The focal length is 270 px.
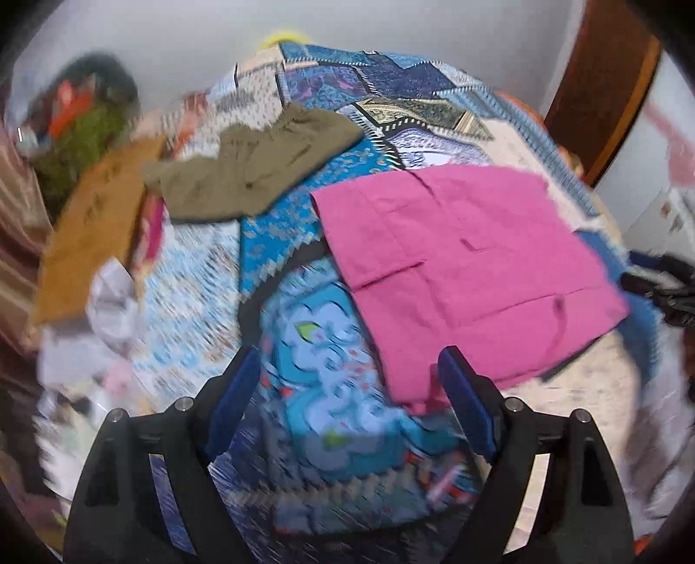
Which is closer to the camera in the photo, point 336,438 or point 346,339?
point 336,438

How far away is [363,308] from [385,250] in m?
0.04

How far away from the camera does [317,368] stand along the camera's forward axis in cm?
16.5

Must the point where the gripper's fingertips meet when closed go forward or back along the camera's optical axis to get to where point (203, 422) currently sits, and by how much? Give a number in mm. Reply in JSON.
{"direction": "back", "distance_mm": 69}

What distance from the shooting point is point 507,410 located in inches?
2.56

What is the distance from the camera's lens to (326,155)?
328mm

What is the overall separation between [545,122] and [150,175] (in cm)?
266.4

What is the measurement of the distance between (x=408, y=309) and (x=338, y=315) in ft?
0.16

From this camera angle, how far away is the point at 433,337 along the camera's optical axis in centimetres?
14.5

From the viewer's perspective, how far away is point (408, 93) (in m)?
0.46

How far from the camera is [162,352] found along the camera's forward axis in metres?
0.20

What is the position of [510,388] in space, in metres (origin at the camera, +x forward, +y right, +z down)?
(0.129, 0.096, 0.065)

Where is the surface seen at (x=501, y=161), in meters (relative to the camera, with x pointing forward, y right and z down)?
(0.344, 0.242, -0.188)

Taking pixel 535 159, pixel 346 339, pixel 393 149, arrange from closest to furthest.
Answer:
pixel 346 339
pixel 393 149
pixel 535 159

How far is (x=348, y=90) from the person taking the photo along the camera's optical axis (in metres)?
0.50

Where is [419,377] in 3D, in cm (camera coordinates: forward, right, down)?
(13.4, 3.8, 5.3)

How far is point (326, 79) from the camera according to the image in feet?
1.62

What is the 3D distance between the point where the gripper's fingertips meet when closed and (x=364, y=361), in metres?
0.03

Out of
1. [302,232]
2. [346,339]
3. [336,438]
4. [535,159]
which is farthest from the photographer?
[535,159]

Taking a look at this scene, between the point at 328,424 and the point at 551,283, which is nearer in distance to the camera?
the point at 328,424

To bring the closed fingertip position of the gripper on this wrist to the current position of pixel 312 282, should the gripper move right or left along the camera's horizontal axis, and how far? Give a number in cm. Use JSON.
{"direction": "left", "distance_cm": 2.7}

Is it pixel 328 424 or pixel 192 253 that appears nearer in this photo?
pixel 328 424

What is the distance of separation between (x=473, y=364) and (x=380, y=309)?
2.53 inches

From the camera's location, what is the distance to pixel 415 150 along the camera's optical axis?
28.2cm

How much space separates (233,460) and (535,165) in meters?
0.59

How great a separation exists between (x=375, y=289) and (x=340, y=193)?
0.10m

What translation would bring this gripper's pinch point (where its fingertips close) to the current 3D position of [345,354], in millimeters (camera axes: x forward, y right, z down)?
(34, -1, 12)
